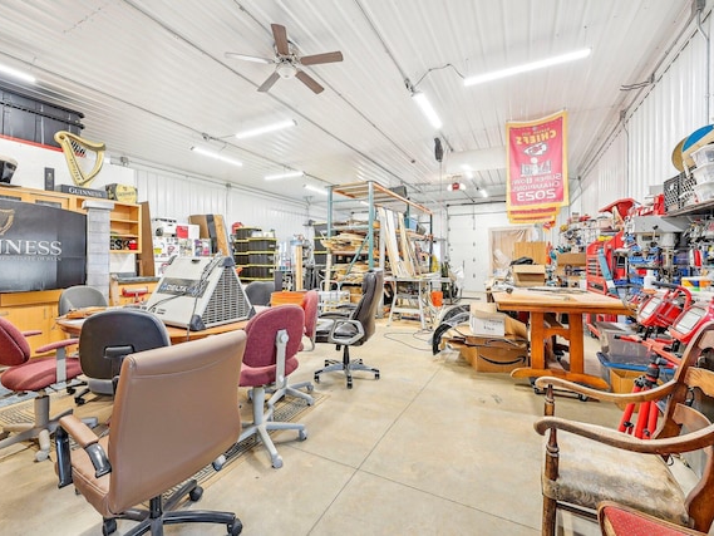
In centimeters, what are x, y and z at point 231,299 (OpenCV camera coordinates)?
(-96, 24, 240)

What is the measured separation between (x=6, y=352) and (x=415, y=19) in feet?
15.7

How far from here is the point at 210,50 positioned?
4.12 m

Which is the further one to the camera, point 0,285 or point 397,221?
point 397,221

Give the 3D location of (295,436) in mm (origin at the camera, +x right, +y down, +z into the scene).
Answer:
(-471, 1265, 2410)

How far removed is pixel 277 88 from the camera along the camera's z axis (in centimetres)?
512

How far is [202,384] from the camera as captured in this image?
1.24 meters

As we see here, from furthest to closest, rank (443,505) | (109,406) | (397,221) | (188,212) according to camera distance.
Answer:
1. (188,212)
2. (397,221)
3. (109,406)
4. (443,505)

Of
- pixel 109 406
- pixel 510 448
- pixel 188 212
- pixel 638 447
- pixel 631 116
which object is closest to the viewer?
pixel 638 447

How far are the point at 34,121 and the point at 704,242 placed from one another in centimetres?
808

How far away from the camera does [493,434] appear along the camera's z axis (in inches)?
97.1

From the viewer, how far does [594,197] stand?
310 inches

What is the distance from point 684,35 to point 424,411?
4883 mm

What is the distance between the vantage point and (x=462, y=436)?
2.44 m

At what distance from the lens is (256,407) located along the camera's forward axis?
2.28 meters

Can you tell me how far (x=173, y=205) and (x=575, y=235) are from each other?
32.9 ft

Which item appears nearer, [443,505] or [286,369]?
[443,505]

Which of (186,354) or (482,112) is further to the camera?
(482,112)

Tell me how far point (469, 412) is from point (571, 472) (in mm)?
1594

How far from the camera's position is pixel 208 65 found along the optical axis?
444cm

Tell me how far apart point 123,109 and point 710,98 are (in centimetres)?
790

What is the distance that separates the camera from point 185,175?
9235 millimetres

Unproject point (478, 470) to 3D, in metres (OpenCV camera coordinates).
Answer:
(0.75, 1.26, 2.06)
